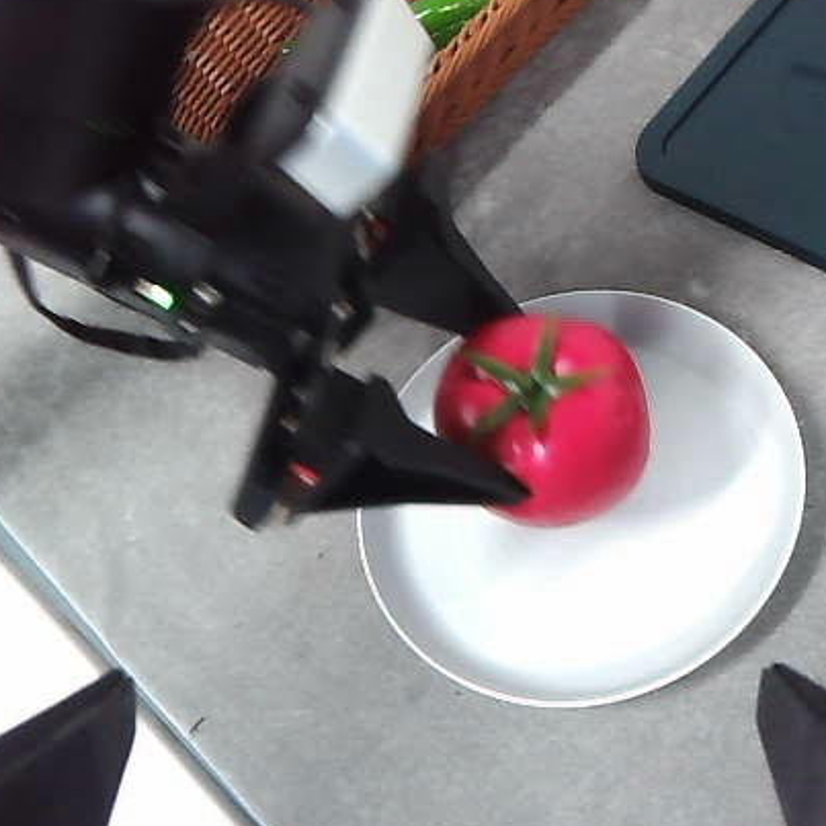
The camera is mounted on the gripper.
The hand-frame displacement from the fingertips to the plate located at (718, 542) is 10.6 cm to the right, 8.4 cm down and 22.5 cm forward.
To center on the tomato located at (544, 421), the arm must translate right.
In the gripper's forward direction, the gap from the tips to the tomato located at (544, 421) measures 18.4 cm.
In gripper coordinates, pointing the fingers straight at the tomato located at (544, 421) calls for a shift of 3.1 cm to the right and 2.1 cm down.
